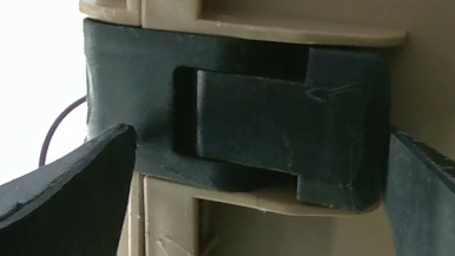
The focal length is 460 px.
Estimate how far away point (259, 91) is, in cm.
13.7
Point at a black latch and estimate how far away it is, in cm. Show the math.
Position in the image: (229, 115)
Opposite edges: (87, 101), (387, 132)
Span in the image = √((387 − 87)² + (132 − 101)²) = 302 px
True span ≈ 9.9 cm
Depth = focal length × true span / span in the image = 460 × 9.9 / 302 = 15.1 cm
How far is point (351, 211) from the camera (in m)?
0.143
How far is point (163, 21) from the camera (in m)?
0.143
